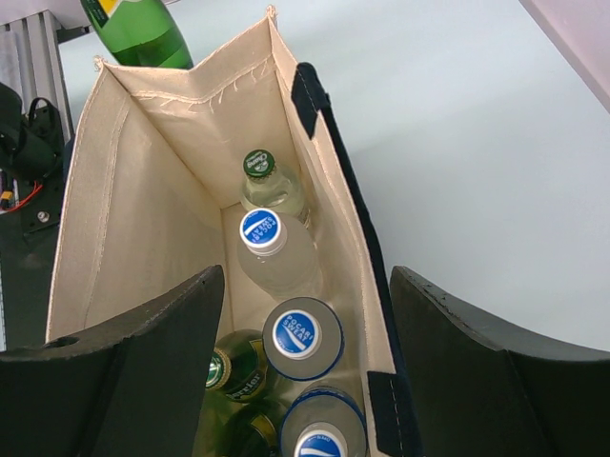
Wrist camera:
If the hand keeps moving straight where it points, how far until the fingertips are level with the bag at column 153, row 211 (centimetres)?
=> 11.9 centimetres.
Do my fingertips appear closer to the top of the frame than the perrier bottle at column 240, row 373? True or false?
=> True.
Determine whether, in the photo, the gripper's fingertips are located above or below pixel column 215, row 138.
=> Below.
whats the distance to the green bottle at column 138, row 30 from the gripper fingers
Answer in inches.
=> 12.5 inches.
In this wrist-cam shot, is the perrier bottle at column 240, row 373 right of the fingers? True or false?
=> False.
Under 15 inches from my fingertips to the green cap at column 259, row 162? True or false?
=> True.
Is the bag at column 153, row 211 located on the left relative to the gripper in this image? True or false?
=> True.
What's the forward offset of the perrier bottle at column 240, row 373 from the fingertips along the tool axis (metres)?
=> 0.015 metres.
